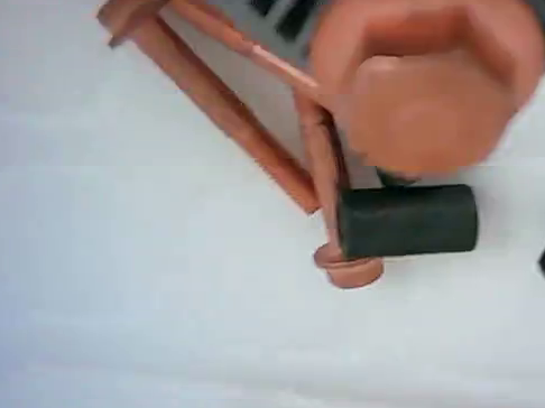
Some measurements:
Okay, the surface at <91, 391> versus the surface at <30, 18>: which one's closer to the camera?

the surface at <30, 18>

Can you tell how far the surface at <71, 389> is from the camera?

about 223 millimetres

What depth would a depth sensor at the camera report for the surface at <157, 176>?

about 201 millimetres

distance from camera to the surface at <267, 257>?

about 208 millimetres

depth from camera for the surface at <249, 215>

about 203 millimetres

